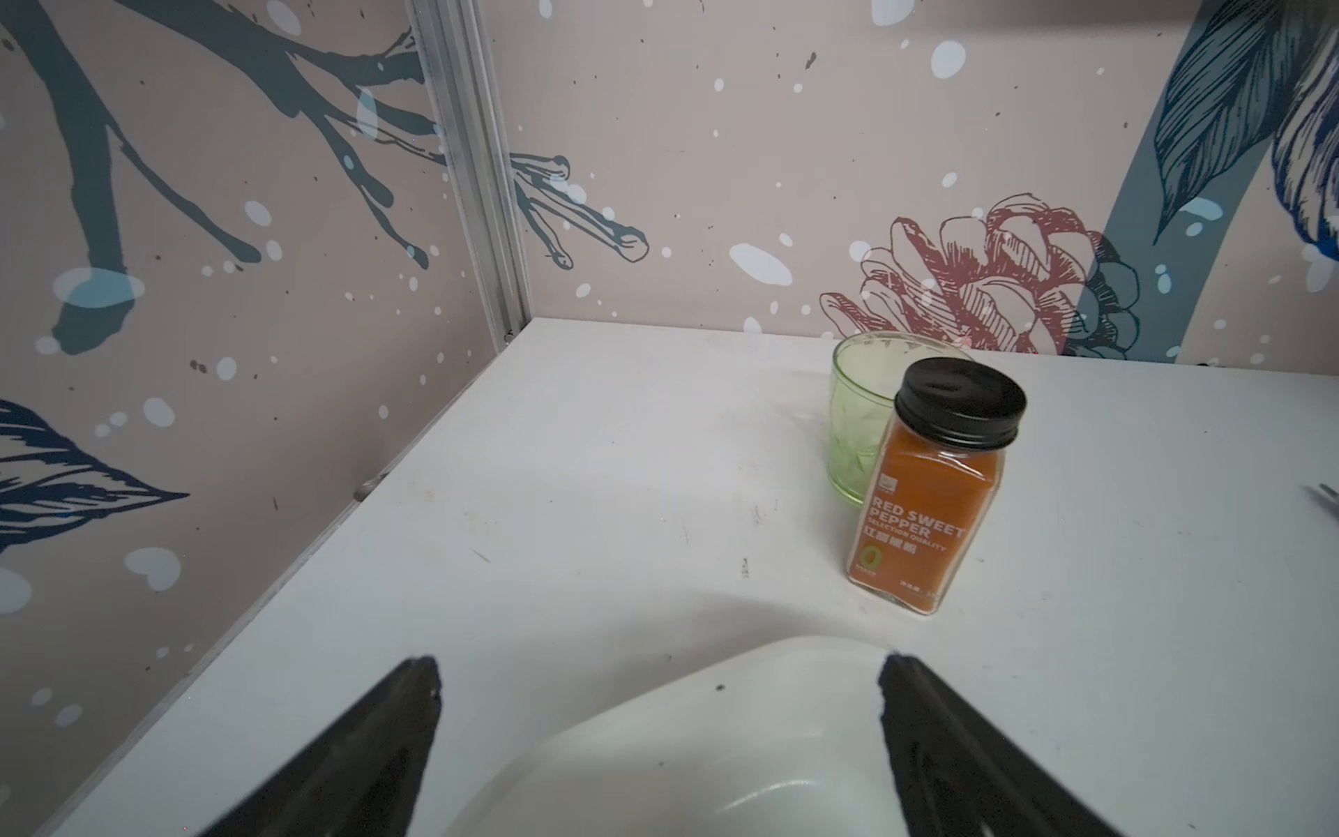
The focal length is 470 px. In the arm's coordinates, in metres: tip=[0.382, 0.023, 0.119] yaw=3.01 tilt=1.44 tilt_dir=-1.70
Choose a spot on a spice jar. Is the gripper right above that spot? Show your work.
Spice jar: pixel (959, 405)
Where the gripper would land: below the image
Offset right in the image ~ 0.110 m
Offset up in the image ~ 0.092 m
Image right, in the arm's axes = (cos(yaw), sin(yaw)) = (cos(3.01), sin(3.01)) = (-0.991, 0.131)
Image up, in the arm's axes = (-sin(yaw), cos(yaw)) = (-0.131, -0.991)
Move = offset right * image right + offset up * image up = 0.110 * (-0.991, 0.131) + 0.092 * (-0.131, -0.991) = (-0.121, -0.077) m
Goal = tip + move = (0.382, 0.023) + (-0.121, -0.077) = (0.261, -0.054) m
Length of the move = sqrt((-0.121)**2 + (-0.077)**2) = 0.143 m
Lined up (within 0.02 m)? 0.143 >= 0.02, so no
